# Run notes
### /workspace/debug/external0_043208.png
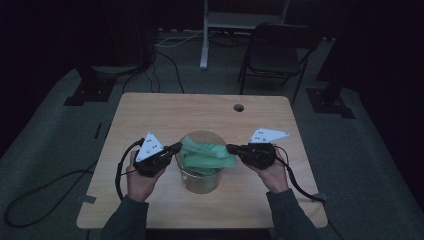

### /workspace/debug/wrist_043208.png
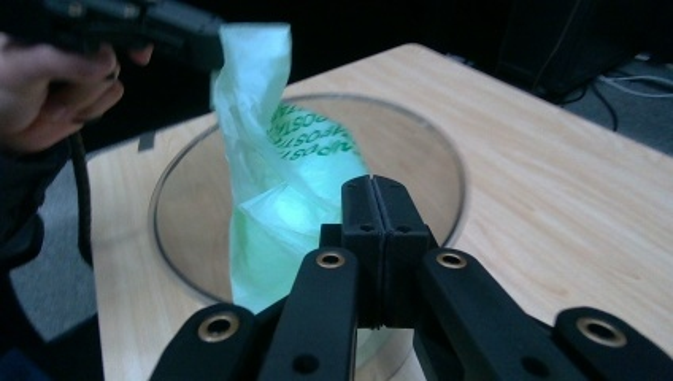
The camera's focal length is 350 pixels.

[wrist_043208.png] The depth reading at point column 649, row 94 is 153.9 cm.
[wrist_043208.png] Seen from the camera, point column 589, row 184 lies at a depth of 37.4 cm.
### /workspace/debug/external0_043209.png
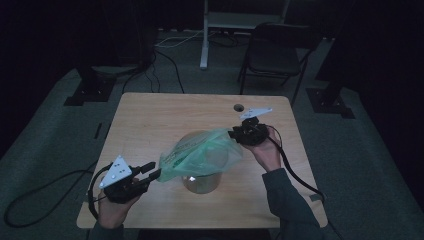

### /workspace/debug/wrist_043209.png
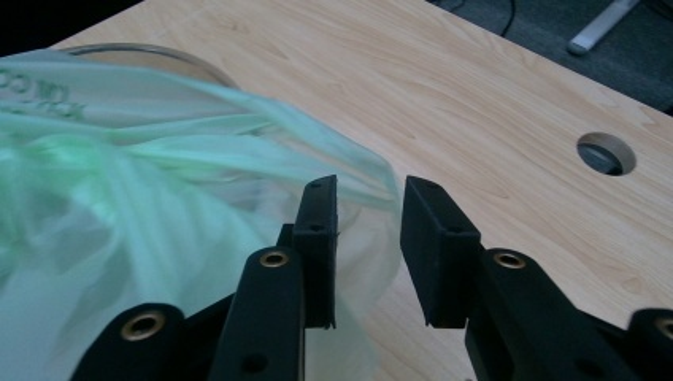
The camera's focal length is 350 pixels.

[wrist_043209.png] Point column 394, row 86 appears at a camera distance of 36.6 cm.
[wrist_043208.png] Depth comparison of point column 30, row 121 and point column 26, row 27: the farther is point column 30, row 121.
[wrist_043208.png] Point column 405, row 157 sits 23.4 cm from the camera.
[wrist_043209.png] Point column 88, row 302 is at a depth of 24.2 cm.
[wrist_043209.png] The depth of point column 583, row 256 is 26.7 cm.
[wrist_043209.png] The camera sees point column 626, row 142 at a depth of 32.1 cm.
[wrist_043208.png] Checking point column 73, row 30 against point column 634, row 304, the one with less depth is point column 73, row 30.
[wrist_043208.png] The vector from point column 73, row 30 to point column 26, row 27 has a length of 2.0 cm.
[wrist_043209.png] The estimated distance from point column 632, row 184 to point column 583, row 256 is 9.1 cm.
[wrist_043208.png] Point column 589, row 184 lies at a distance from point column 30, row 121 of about 49.8 cm.
